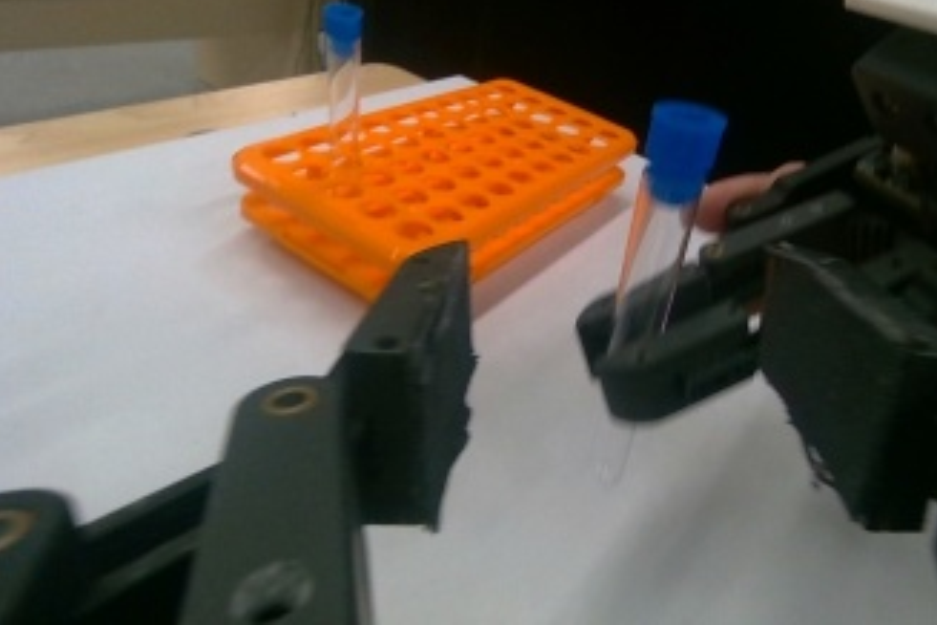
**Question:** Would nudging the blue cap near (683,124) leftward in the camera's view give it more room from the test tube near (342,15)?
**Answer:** No.

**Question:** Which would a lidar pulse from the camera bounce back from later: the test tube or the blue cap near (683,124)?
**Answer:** The test tube.

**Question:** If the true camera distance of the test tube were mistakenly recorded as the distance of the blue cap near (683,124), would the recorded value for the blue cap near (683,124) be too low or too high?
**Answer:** Too high.

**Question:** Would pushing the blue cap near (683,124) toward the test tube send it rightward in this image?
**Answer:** No.

